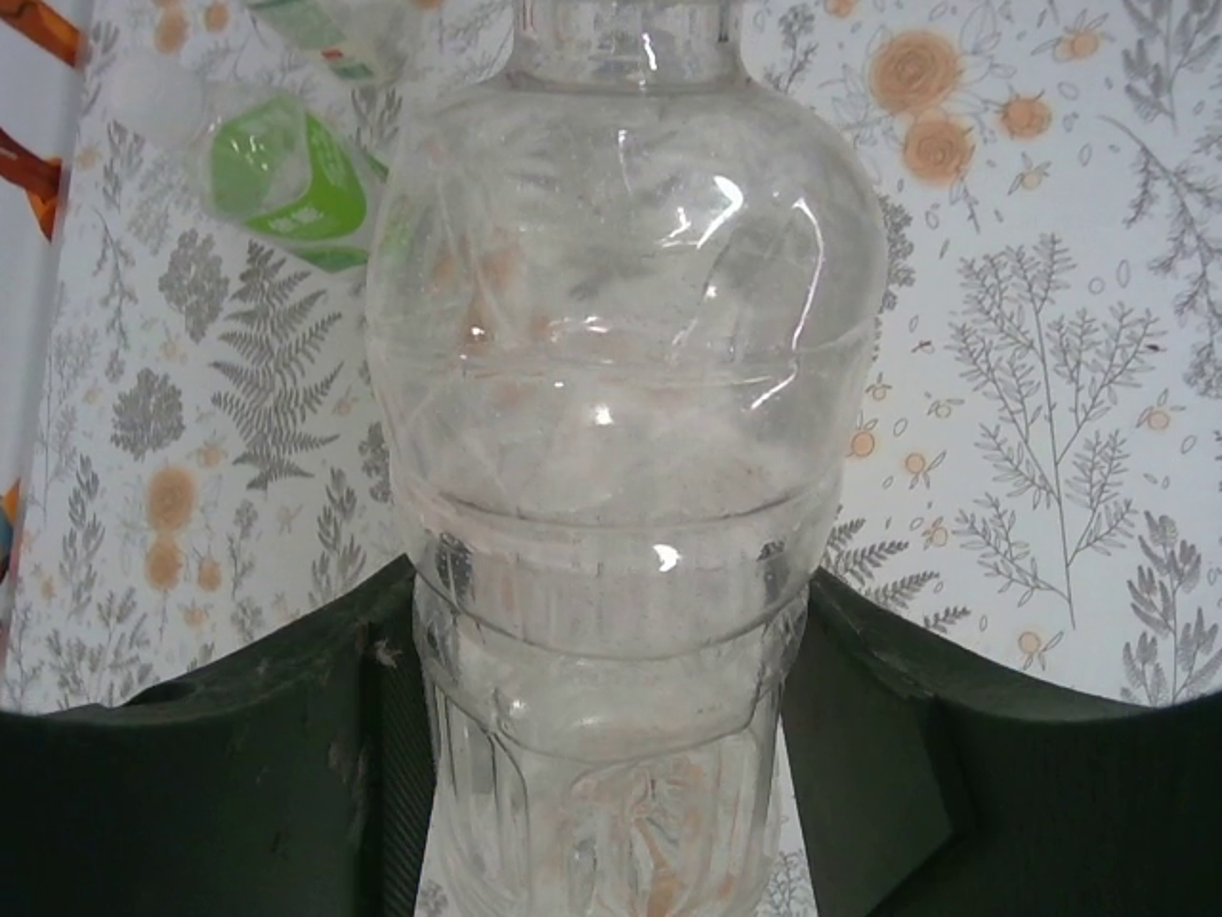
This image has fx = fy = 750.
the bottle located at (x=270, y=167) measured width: 63 mm
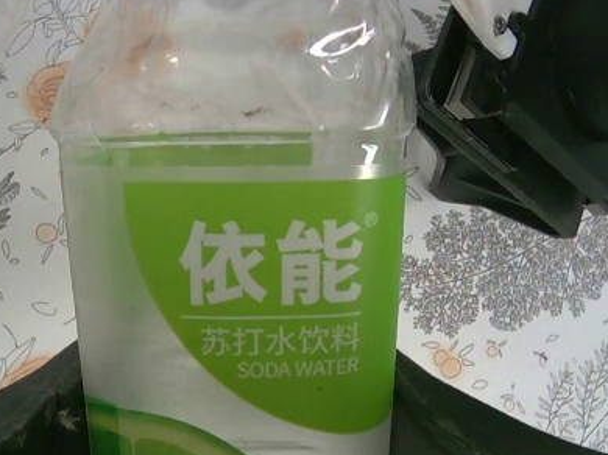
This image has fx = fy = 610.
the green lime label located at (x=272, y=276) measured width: 37 mm
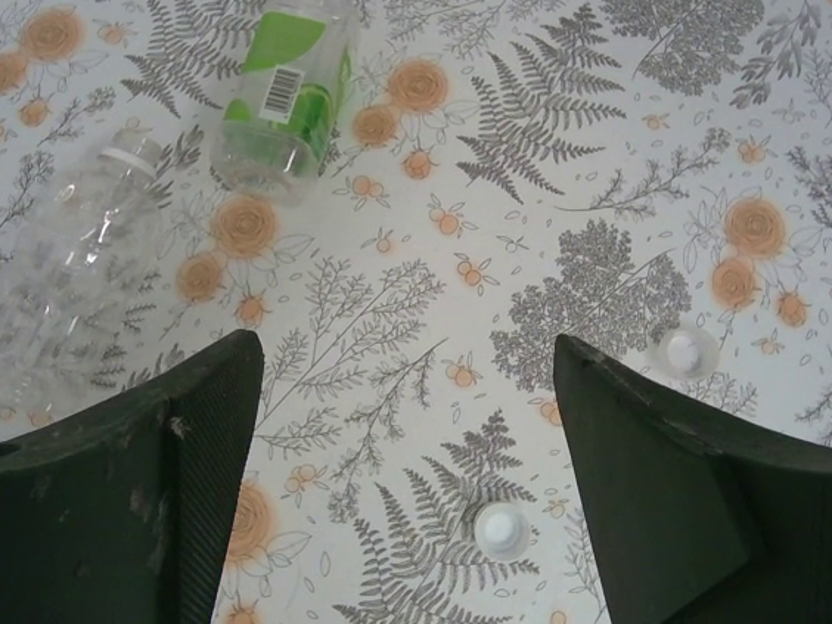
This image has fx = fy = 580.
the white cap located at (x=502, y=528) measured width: 30 mm
